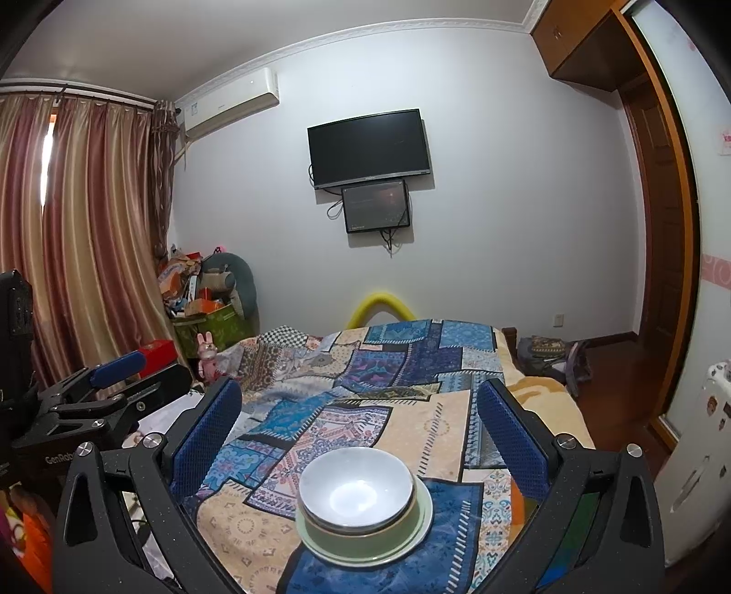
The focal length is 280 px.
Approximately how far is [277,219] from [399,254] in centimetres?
87.2

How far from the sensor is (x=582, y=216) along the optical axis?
1.396 metres

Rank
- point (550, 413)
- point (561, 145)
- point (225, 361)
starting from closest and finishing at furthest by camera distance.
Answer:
point (550, 413)
point (225, 361)
point (561, 145)

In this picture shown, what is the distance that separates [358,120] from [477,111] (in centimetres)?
77.6

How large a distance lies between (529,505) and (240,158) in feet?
7.660

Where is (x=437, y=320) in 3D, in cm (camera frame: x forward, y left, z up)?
(107.4, -31.5, -6.6)

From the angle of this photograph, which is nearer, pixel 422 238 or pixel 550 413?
pixel 550 413

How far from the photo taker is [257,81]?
57.76 inches

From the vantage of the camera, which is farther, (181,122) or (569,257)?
(181,122)

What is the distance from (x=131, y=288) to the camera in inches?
56.76

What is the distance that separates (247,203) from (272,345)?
3.870ft

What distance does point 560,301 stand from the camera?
5.197ft

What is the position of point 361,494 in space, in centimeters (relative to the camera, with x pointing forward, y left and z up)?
(33.1, -0.6, -26.7)

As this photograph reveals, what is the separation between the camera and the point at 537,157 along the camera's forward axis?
54.13 inches

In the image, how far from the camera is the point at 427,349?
93.4 centimetres

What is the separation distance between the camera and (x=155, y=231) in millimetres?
1791

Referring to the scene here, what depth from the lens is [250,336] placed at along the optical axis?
194.1cm
